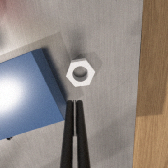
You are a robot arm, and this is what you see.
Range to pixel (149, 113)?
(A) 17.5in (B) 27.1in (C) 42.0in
C
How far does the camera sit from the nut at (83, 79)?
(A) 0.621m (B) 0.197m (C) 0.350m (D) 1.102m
B
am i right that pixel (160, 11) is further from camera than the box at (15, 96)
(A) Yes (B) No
A
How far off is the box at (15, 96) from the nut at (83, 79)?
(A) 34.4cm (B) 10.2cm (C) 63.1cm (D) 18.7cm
B
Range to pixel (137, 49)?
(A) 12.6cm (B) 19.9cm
B
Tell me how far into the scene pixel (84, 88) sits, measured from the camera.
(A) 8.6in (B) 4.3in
A
